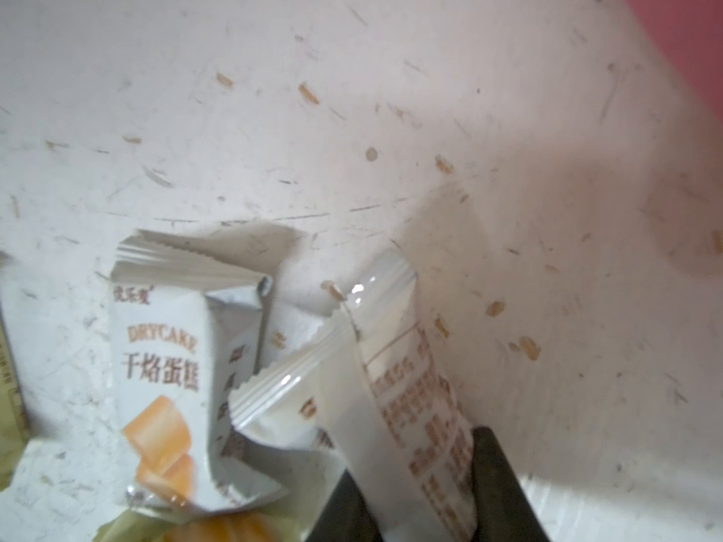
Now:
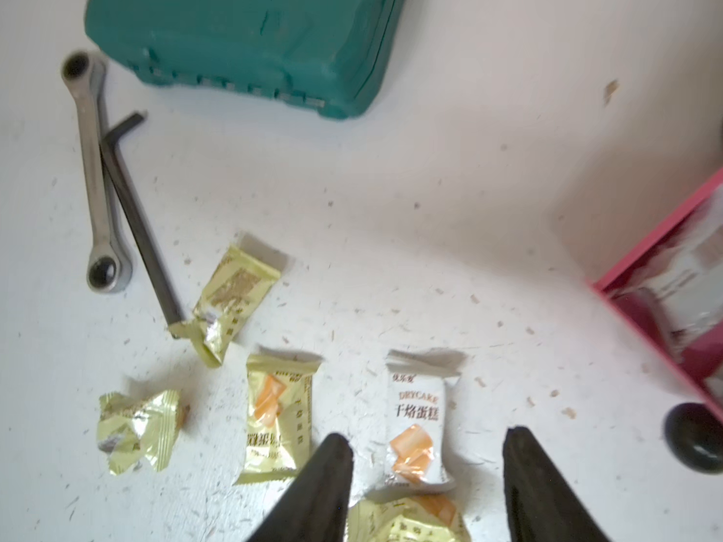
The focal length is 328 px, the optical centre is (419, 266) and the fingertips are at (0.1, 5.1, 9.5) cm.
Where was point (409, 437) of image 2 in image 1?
[155, 423]
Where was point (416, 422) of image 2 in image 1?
[163, 393]
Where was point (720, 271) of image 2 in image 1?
out of view
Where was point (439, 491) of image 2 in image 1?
[242, 510]
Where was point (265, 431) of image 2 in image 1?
out of view
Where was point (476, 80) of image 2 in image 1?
out of view
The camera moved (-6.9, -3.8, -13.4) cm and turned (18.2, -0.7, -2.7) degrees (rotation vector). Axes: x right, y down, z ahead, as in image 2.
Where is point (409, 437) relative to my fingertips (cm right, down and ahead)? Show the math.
Same point in image 1: (155, 423)
Lens distortion: small
With the camera's turn undone = (155, 423) rotated by (-18.2, 0.7, 2.7) degrees = (89, 560)
Disparity in x = 89 - 409 = -320 px
Pixels from centre = 89 - 419 = -330 px
Depth = (focal length · move right - pixels from centre · move ahead) / disparity = (328 · (-6.9) - (-330) · (-13.4)) / (-320) = (-2263.2 - 4422) / (-320) = -6685.2 / (-320) = 20.9 cm
Right of the camera ≈ -0.7 cm
Down from the camera ≈ 10.2 cm
Offset = (right, down, depth) - fingertips = (-0.7, 10.2, 20.9) - (0.1, 5.1, 9.5) = (-0.8, 5.1, 11.4) cm
Would the fingertips close on that exact spot? no
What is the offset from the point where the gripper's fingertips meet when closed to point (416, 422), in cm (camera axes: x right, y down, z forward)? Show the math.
Same point in image 1: (163, 393)
Lens distortion: small
With the camera's turn undone = (163, 393) rotated by (-18.2, 0.7, 2.7) degrees = (111, 517)
Disparity in x = 111 - 416 = -305 px
Pixels from centre = 111 - 419 = -308 px
Depth = (focal length · move right - pixels from centre · move ahead) / disparity = (328 · (-6.9) - (-308) · (-13.4)) / (-305) = (-2263.2 - 4127.2) / (-305) = -6390.4 / (-305) = 21.0 cm
Right of the camera ≈ -0.2 cm
Down from the camera ≈ 9.4 cm
Offset = (right, down, depth) - fingertips = (-0.2, 9.4, 21.0) - (0.1, 5.1, 9.5) = (-0.3, 4.3, 11.5) cm
Would the fingertips close on that exact spot? no
